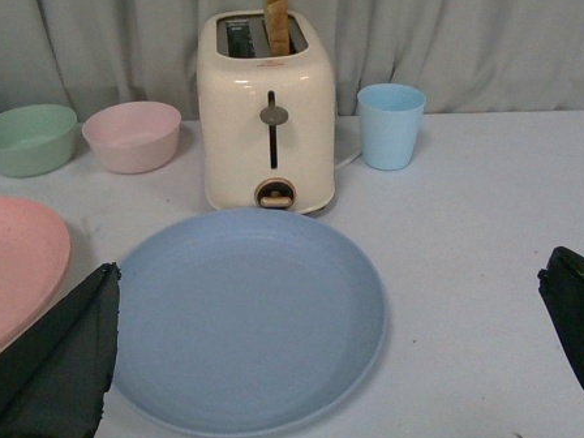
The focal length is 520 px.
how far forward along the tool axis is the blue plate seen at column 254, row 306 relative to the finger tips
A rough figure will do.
23 centimeters
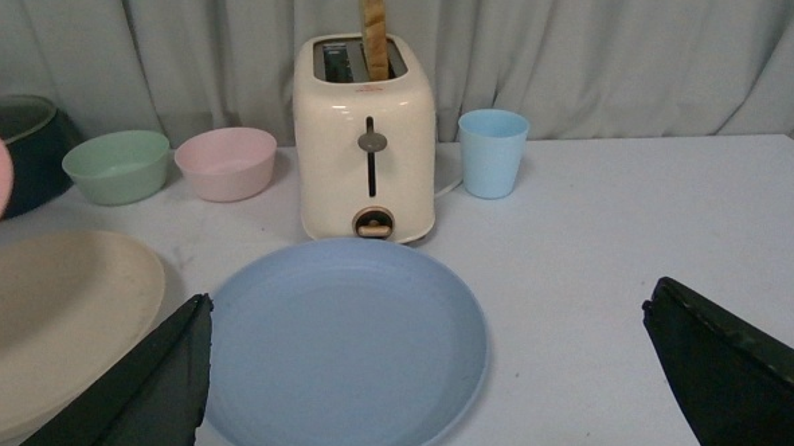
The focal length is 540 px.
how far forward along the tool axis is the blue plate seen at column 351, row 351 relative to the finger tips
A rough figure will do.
22 centimeters
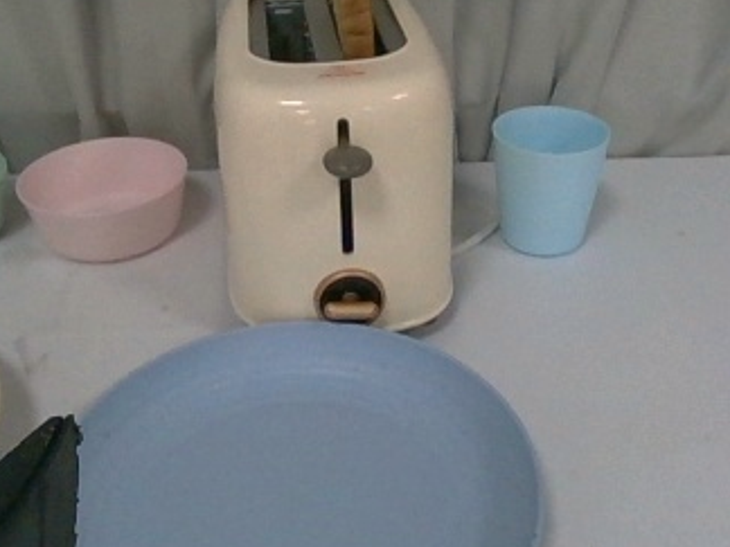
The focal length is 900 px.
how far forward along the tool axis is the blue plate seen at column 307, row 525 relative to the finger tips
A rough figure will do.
21 centimeters
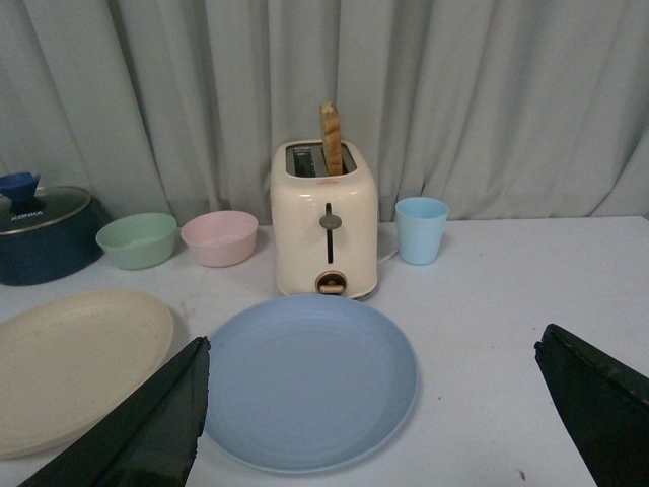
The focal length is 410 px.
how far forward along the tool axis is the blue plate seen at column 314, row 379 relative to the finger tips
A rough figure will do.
22 centimeters
